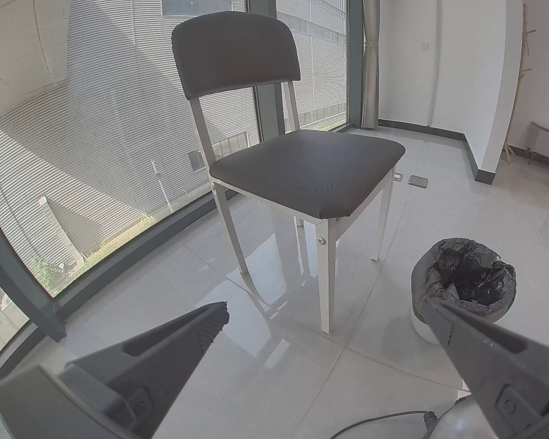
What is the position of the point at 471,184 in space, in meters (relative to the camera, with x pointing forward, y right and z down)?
(0.980, 1.299, -0.214)

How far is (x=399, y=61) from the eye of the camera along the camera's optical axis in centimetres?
169.7

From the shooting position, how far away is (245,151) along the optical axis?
52.0cm

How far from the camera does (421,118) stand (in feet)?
6.23

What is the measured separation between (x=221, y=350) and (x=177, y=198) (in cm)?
76.8

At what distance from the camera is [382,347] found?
0.47 m

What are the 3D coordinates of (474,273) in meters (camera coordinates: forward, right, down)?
(0.384, 0.519, 0.160)

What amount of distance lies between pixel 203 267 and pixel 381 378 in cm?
70.6

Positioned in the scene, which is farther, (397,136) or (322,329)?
(397,136)

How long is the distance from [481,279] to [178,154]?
4.219 ft

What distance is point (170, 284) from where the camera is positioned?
0.77 m

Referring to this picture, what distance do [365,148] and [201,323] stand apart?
48.2 centimetres

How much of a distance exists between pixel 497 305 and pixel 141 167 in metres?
1.28

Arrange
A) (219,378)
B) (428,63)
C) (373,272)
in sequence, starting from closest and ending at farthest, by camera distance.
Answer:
(219,378) < (373,272) < (428,63)

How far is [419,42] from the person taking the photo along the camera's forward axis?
1.43m

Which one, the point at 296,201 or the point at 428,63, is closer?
the point at 296,201

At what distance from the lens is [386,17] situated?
1472mm

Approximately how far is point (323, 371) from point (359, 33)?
2.75 m

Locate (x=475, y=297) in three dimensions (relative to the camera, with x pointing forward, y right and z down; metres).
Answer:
(0.371, 0.512, 0.226)

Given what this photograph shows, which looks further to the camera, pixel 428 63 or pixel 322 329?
pixel 428 63

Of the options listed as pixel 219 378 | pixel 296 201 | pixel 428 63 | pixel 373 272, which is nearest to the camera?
pixel 296 201

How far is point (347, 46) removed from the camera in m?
1.74

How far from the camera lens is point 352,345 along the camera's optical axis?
19.66 inches
